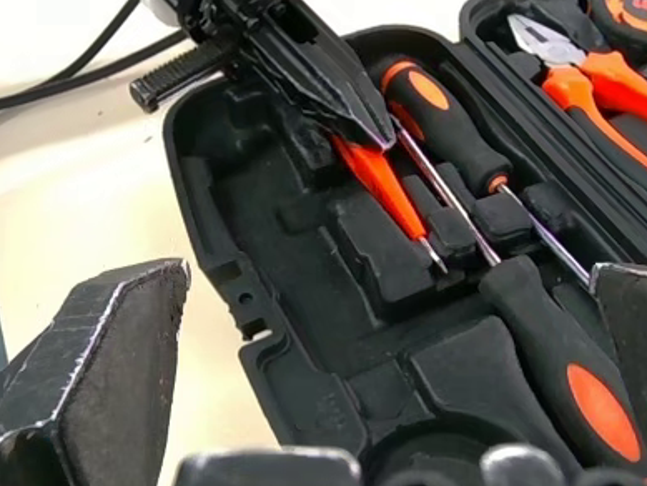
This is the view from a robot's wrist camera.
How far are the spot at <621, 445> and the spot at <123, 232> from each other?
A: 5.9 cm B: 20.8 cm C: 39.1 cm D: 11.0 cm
B
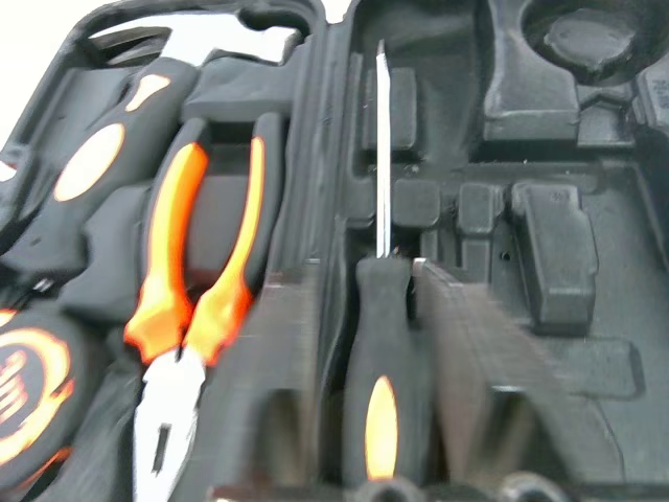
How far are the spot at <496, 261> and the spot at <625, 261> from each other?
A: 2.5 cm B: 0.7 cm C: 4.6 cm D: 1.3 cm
C
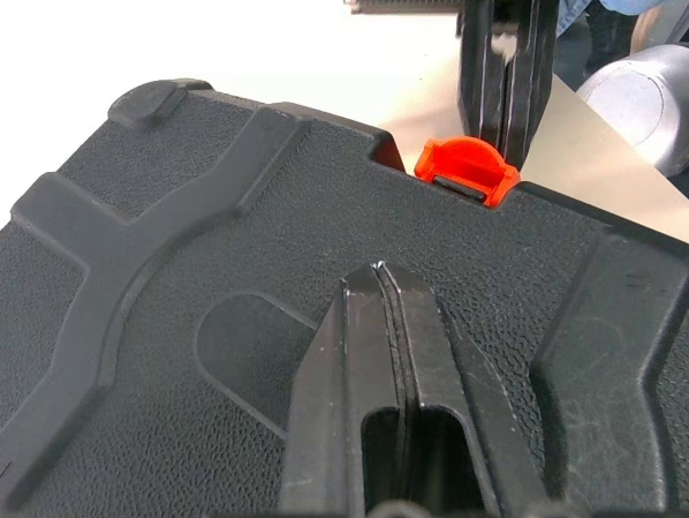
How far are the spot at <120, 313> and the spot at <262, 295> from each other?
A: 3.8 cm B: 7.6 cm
A
